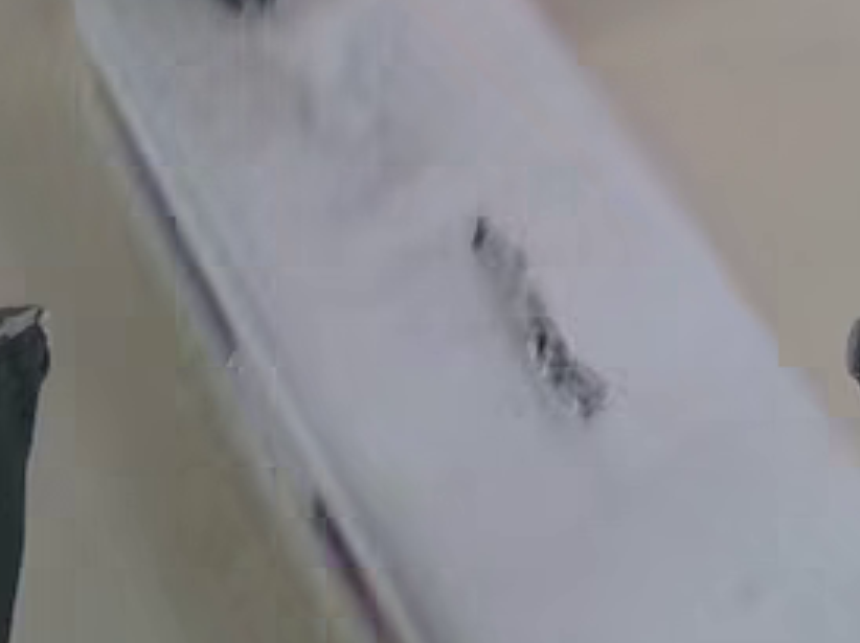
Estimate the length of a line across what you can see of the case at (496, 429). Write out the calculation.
Real size ~ 8.6 cm
Opposite edges: (287, 542), (741, 299)
Apparent size = sqrt((741 - 287)**2 + (542 - 299)**2) = 515 px
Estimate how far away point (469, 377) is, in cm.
19.7
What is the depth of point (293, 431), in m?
0.195
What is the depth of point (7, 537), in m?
0.089
